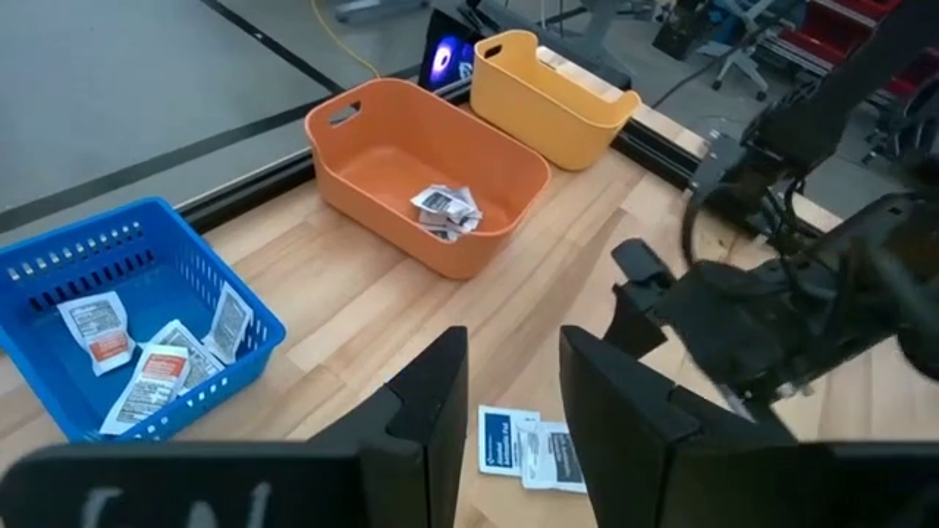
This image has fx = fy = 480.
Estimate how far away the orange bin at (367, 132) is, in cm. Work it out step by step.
Actual size ≈ 21.7 cm
Edges: (319, 107), (512, 229)
Size in the image = sqrt((512 - 319)^2 + (229 - 107)^2) = 228 px
Distance from the camera = focal length * actual size / size in the image = 480 * 21.7 / 228 = 45.7 cm
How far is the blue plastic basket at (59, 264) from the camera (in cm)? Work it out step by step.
Actual size ≈ 15.0 cm
Edges: (65, 226), (199, 416)
Size in the image = sqrt((199 - 65)^2 + (416 - 226)^2) = 232 px
Distance from the camera = focal length * actual size / size in the image = 480 * 15.0 / 232 = 31.0 cm
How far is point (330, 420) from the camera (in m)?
0.323
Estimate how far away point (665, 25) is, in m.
1.717
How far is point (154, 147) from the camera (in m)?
1.558
